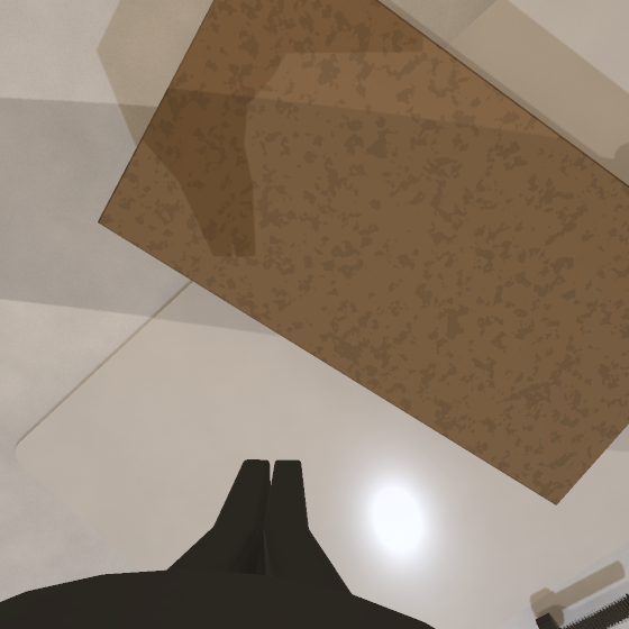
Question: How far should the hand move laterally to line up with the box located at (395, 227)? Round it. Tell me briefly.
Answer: Estimate: 3 cm right.

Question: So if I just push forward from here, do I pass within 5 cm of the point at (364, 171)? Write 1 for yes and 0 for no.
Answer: 0

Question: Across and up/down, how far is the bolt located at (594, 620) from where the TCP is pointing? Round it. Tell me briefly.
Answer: 14 cm right and 14 cm down, then it's aligned.

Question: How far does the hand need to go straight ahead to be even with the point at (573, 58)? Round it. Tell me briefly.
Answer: Around 12 cm forward.

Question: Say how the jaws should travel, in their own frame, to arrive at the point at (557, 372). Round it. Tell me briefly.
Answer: Looks like 8 cm right, 1 cm up and 5 cm forward.

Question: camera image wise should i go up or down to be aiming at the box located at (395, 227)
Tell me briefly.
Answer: Up.

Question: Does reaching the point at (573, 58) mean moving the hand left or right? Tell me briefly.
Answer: The point at (573, 58)? right.

